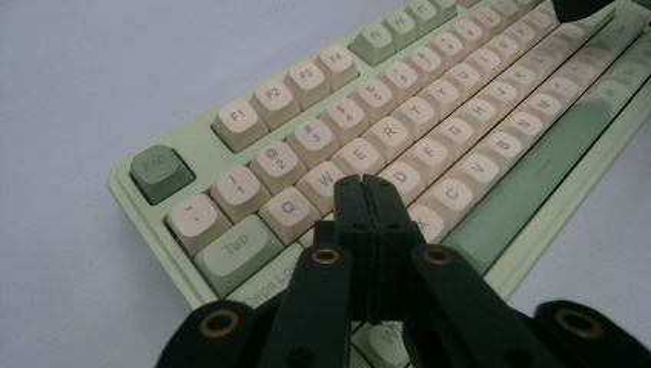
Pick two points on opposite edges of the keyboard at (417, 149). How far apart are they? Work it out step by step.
Real size ≈ 23.1 cm
Edges: (121, 161), (625, 142)
Apparent size = √((625 - 121)² + (161 - 142)²) = 504 px
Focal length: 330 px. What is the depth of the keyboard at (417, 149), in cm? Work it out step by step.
Depth = focal length · real size / apparent size = 330 · 23.1 / 504 = 15.1 cm
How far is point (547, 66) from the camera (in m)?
0.18
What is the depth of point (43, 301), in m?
0.14
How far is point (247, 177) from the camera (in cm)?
12.8
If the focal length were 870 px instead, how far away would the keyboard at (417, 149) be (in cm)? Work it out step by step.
Depth = focal length · real size / apparent size = 870 · 23.1 / 504 = 39.9 cm
